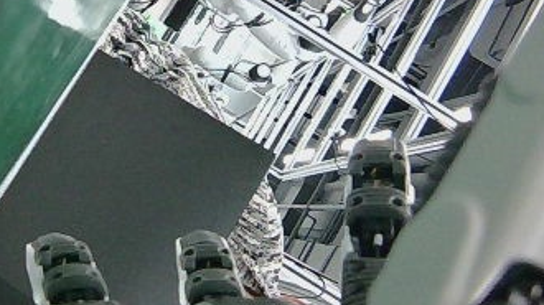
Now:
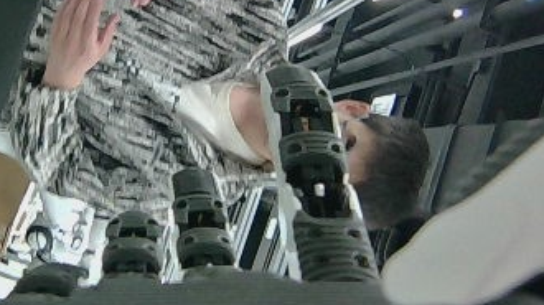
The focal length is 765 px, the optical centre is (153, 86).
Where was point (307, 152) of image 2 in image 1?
moved
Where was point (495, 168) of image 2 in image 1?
on the gripper
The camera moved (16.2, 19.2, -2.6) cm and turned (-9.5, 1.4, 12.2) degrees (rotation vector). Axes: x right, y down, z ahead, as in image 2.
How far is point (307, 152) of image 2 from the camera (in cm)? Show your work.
Match in image 1: it moved, so can't triangulate
Estimated depth ≈ 21.4 cm
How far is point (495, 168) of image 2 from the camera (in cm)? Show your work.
Match in image 1: it moves with the camera, so can't triangulate
Estimated depth ≈ 11.0 cm
